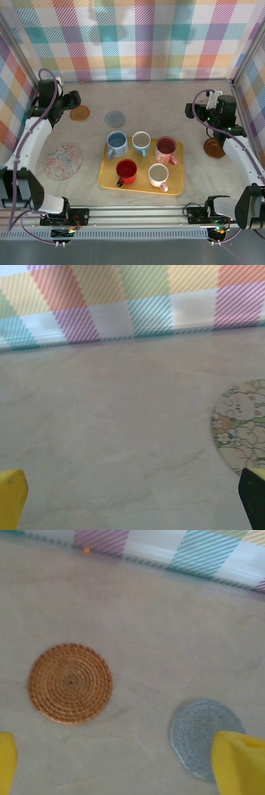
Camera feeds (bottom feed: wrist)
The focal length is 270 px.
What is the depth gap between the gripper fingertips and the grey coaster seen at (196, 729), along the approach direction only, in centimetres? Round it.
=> about 20 cm
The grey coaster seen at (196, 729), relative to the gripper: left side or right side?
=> right
